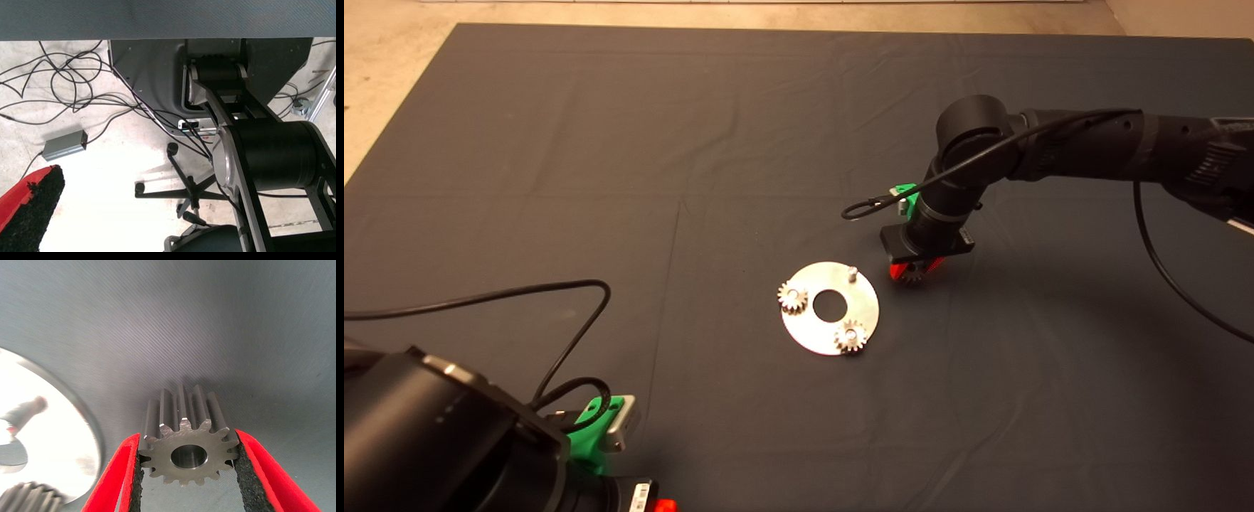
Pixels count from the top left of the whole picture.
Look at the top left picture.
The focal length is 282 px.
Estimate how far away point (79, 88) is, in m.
1.206
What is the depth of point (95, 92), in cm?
122.9
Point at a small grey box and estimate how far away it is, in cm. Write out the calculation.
Position in the image: (64, 145)
Endpoints: (42, 152), (87, 138)
Size in pixels = √((87 - 42)² + (152 - 138)²) = 47 px
True size ≈ 22.6 cm
Distance = focal length × true size / size in pixels = 282 × 22.6 / 47 = 135.6 cm
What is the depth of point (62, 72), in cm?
114.6
